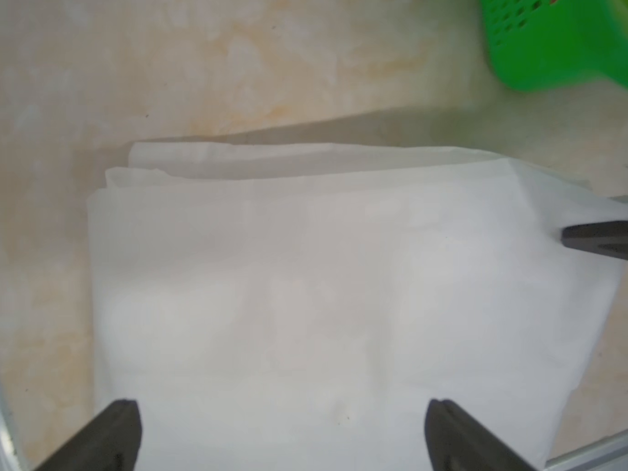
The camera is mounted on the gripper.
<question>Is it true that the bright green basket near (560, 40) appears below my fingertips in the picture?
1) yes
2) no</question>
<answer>2)</answer>
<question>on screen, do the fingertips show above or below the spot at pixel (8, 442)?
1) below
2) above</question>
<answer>2)</answer>
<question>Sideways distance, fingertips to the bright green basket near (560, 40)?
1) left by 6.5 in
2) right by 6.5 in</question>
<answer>2)</answer>
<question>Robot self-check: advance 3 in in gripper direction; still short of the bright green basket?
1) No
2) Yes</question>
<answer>2)</answer>
